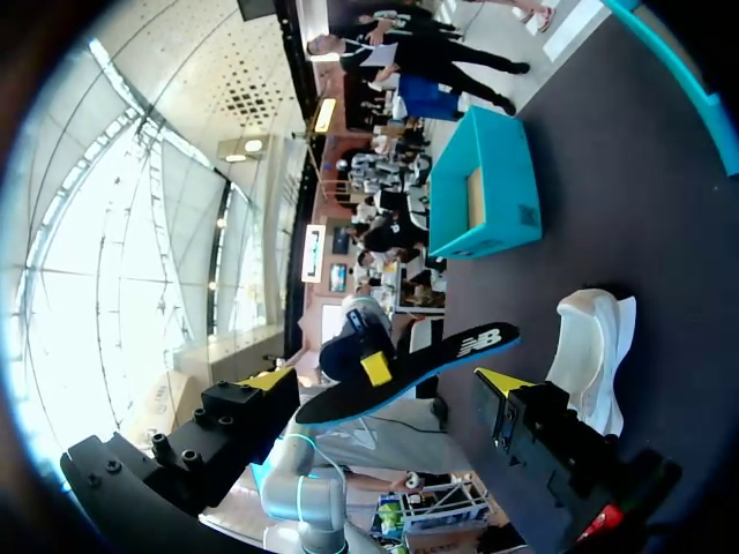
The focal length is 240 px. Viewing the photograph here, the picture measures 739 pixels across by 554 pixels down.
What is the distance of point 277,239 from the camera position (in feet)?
21.973

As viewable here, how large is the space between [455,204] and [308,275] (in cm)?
702.0

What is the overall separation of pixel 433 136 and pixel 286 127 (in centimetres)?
441.7

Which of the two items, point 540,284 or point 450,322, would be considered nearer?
point 540,284

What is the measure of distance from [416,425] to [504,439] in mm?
980

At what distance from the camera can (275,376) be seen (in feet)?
0.313

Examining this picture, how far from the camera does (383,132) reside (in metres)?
4.621

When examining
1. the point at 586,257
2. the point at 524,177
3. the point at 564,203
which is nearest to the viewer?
the point at 586,257

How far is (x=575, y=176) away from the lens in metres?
0.296

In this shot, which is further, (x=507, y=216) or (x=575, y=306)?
(x=507, y=216)

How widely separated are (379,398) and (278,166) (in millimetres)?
7484

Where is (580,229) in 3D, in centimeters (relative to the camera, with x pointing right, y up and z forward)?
(32.5, 9.2, 30.4)

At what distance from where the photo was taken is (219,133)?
4.124 metres

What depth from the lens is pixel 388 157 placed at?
413.3cm

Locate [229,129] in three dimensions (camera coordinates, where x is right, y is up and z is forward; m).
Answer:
(-4.054, 3.995, 4.373)

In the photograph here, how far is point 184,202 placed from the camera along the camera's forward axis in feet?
11.825

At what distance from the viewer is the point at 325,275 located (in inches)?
288.18
